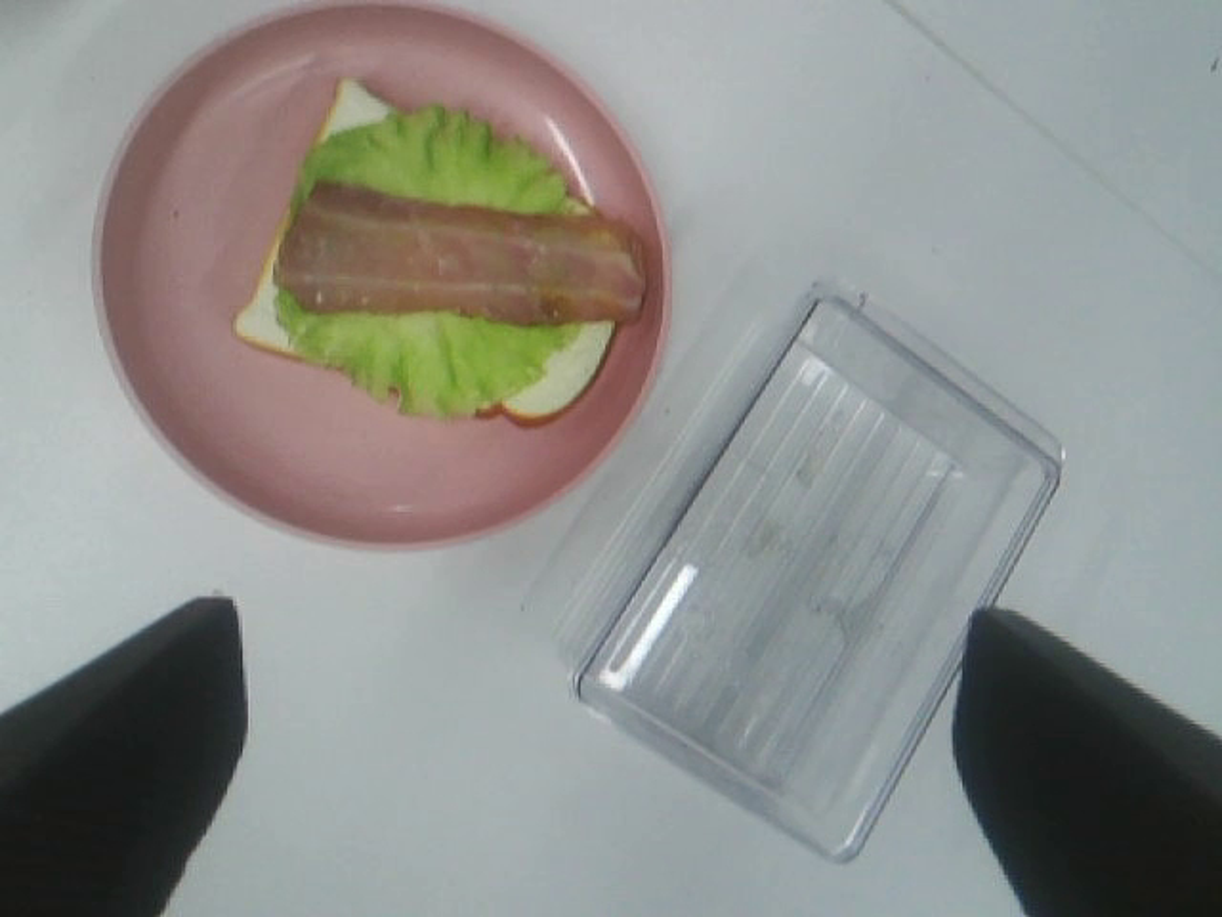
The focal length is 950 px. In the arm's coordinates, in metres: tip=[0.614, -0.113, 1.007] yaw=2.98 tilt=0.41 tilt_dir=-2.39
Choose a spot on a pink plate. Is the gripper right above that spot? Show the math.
Pink plate: at (316, 457)
Where the gripper would land: (427, 475)
Error right in the picture ≈ -0.041 m
Error up in the picture ≈ 0.008 m
Picture right, in the arm's axes = (cos(yaw), sin(yaw)) = (cos(2.98), sin(2.98)) = (-0.987, 0.161)
Picture up, in the arm's axes = (-sin(yaw), cos(yaw)) = (-0.161, -0.987)
Move = error right × picture right + error up × picture up = -0.041 × (-0.987, 0.161) + 0.008 × (-0.161, -0.987) = (0.039, -0.014) m
Goal = tip + move = (0.614, -0.113) + (0.039, -0.014) = (0.653, -0.127) m
Distance to move = √(0.039² + (-0.014)²) = 0.041 m
Lined up (within 0.02 m)? 0.041 ≥ 0.02, so no
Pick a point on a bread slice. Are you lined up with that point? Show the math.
Bread slice: at (575, 363)
Where the gripper would land: (427, 475)
Error right in the picture ≈ 0.056 m
Error up in the picture ≈ 0.044 m
Picture right, in the arm's axes = (cos(yaw), sin(yaw)) = (cos(2.98), sin(2.98)) = (-0.987, 0.161)
Picture up, in the arm's axes = (-sin(yaw), cos(yaw)) = (-0.161, -0.987)
Move = error right × picture right + error up × picture up = 0.056 × (-0.987, 0.161) + 0.044 × (-0.161, -0.987) = (-0.062, -0.034) m
Goal = tip + move = (0.614, -0.113) + (-0.062, -0.034) = (0.552, -0.147) m
Distance to move = √((-0.062)² + (-0.034)²) = 0.071 m
Lined up (within 0.02 m)? 0.071 ≥ 0.02, so no
